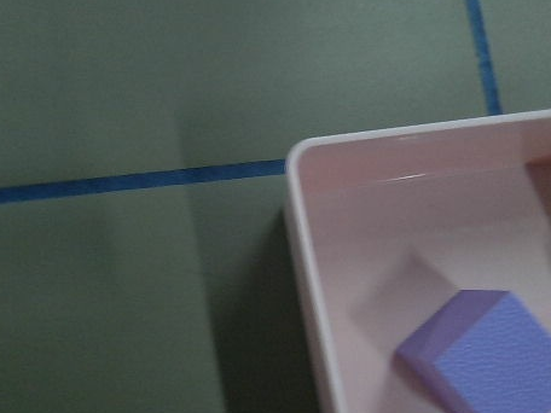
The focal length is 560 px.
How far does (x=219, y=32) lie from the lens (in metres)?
0.381

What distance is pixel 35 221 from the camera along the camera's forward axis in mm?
349

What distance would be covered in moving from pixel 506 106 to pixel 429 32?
0.073 meters

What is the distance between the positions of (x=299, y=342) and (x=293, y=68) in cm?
18.1

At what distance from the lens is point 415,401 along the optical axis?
357mm

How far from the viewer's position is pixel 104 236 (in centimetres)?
35.3

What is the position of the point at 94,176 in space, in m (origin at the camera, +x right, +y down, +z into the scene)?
(-0.116, -0.019, 0.358)

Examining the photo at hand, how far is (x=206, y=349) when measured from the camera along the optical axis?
34.9 cm

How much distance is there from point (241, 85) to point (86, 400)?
22.5 centimetres

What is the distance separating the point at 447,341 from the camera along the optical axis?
0.314 m

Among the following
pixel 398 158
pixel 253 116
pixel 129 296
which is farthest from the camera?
pixel 253 116

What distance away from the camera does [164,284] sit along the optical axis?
1.156 ft

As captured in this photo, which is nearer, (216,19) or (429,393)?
(429,393)

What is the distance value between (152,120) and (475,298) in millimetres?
230

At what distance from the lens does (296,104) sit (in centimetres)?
38.0

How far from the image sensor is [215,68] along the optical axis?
0.377m

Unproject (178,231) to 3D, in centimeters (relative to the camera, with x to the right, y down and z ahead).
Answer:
(-6.3, 1.6, 35.8)

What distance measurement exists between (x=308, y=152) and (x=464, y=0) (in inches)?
8.10

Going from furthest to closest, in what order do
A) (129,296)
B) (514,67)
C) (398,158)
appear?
1. (514,67)
2. (129,296)
3. (398,158)

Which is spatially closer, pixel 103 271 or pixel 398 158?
pixel 398 158

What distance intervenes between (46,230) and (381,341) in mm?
225

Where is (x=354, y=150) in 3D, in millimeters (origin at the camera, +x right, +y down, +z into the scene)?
(40, -29, 293)

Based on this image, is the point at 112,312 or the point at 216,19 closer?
the point at 112,312
